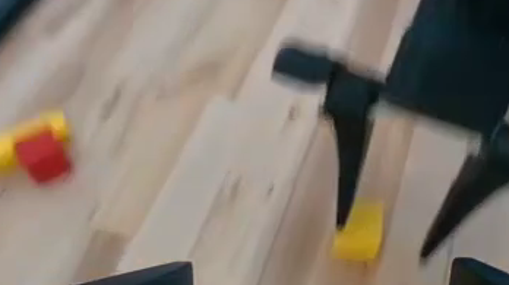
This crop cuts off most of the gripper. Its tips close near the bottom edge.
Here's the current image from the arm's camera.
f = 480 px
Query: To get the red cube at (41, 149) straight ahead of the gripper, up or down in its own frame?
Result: down
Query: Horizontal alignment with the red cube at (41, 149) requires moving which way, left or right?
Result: left
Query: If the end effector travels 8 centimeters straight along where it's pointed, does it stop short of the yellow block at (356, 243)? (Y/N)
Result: Y
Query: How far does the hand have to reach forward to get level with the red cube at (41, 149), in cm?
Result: 25.0
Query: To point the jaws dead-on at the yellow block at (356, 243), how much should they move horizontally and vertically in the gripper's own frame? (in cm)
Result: right by 4.1, down by 8.1
